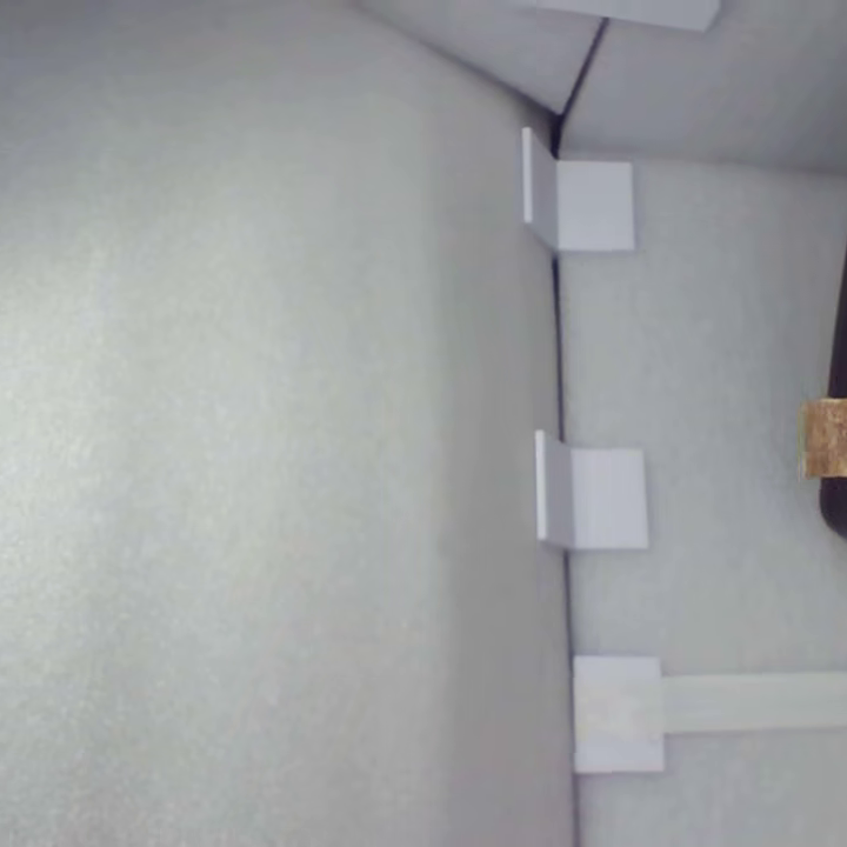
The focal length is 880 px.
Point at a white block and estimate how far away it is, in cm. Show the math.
Location: (617, 680)
Endpoints: (617, 658), (619, 772)
Size in the image = √((619 - 617)² + (772 - 658)²) = 114 px
True size ≈ 7.2 cm
Distance from the camera = focal length · true size / size in the image = 880 · 7.2 / 114 = 55.6 cm
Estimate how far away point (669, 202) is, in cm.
66.1
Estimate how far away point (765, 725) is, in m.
0.60
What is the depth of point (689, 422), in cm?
62.7
